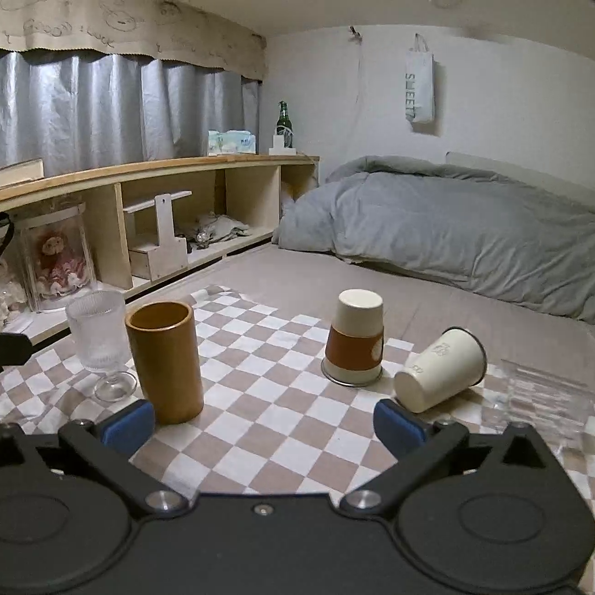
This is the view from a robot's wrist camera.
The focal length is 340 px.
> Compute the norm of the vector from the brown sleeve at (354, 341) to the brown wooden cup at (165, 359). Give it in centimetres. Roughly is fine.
22 cm
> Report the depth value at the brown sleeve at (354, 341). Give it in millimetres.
399 mm
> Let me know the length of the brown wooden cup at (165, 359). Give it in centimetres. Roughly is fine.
14 cm
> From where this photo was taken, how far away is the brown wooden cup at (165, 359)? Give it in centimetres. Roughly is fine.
32 cm
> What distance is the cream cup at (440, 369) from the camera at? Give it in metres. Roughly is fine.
0.35 m
